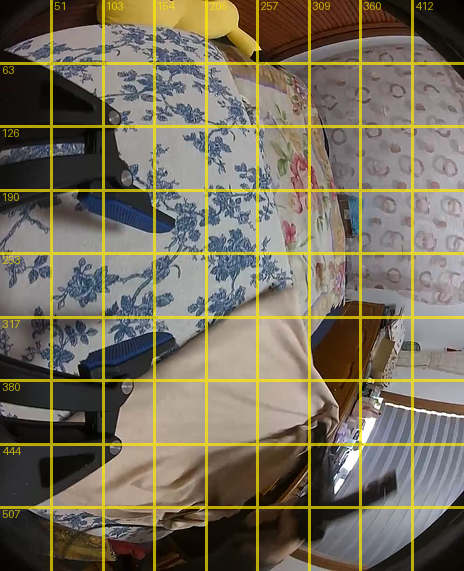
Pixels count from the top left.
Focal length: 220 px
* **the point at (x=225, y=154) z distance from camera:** 19.2 centimeters
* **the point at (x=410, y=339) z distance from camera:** 160.3 centimeters
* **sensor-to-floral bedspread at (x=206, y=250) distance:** 19.0 centimeters
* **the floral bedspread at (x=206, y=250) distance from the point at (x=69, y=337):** 13.2 centimeters
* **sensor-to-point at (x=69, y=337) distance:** 11.8 centimeters
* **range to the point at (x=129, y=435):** 14.0 centimeters
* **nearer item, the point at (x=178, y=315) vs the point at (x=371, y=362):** the point at (x=178, y=315)
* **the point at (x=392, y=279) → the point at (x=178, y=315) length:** 204.6 centimeters
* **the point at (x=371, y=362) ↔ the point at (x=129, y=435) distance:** 171.8 centimeters
